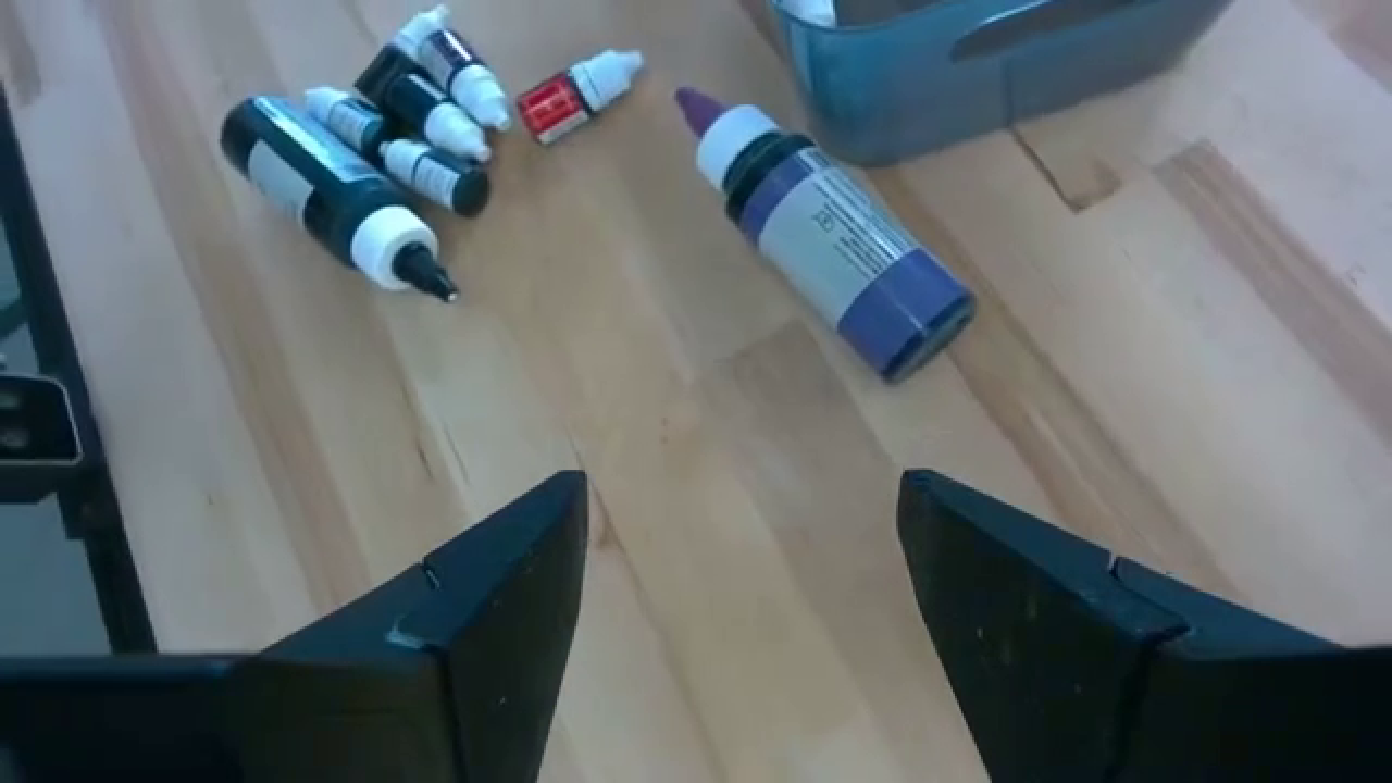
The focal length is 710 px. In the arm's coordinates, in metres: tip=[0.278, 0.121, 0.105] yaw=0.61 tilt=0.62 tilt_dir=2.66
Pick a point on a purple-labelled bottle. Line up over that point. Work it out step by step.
Purple-labelled bottle: pixel (838, 246)
Where the gripper would land: (846, 520)
Offset right in the picture ≈ 0.004 m
Offset up in the picture ≈ 0.075 m
Picture right, in the arm's axes = (cos(yaw), sin(yaw)) = (cos(0.61), sin(0.61)) = (0.820, 0.573)
Picture up, in the arm's axes = (-sin(yaw), cos(yaw)) = (-0.573, 0.820)
Move = offset right × picture right + offset up × picture up = 0.004 × (0.820, 0.573) + 0.075 × (-0.573, 0.820) = (-0.040, 0.064) m
Target = tip + move = (0.278, 0.121) + (-0.040, 0.064) = (0.238, 0.185) m
Length of the move = √((-0.040)² + 0.064²) = 0.075 m
Lined up before the move (within 0.02 m)? 0.075 ≥ 0.02, so no
